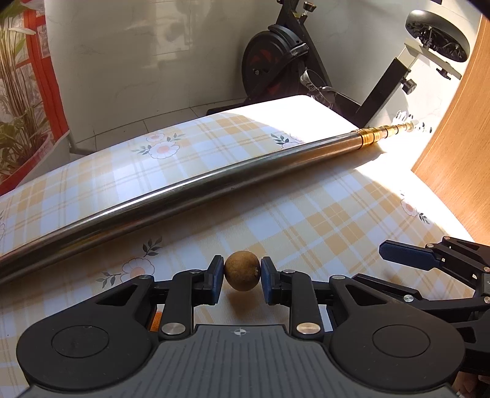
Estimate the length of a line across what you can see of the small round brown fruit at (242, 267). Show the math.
Actual size ≈ 2.7 cm
Edge pixels: (242, 250), (242, 291)
Apparent size = 291 - 250 = 41 px
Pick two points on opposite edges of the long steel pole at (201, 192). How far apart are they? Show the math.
Actual size ≈ 2.6 cm
Edge pixels: (195, 176), (205, 202)
Apparent size = √((205 - 195)² + (202 - 176)²) = 28 px
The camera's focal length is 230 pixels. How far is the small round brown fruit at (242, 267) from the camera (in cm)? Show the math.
Depth = focal length × actual size / apparent size = 230 × 2.7 / 41 = 15.1 cm
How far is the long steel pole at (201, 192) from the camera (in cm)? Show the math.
Depth = focal length × actual size / apparent size = 230 × 2.6 / 28 = 21.4 cm
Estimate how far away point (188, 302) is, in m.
0.076
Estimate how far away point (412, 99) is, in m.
0.520
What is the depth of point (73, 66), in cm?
70.7
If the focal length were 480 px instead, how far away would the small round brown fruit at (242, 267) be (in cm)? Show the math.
Depth = focal length × actual size / apparent size = 480 × 2.7 / 41 = 31.6 cm
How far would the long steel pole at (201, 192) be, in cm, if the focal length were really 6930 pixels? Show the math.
Depth = focal length × actual size / apparent size = 6930 × 2.6 / 28 = 643.5 cm
